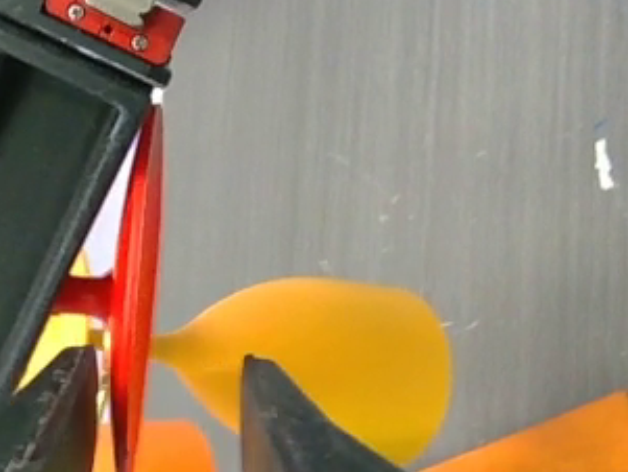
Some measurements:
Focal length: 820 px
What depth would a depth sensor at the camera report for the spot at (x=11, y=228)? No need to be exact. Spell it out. One hundred thirty-one millimetres
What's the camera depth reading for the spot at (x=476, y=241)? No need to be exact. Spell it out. Five hundred eighty-eight millimetres
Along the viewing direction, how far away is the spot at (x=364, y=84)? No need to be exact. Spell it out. Seven hundred millimetres
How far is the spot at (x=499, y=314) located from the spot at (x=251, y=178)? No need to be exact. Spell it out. Three hundred sixteen millimetres
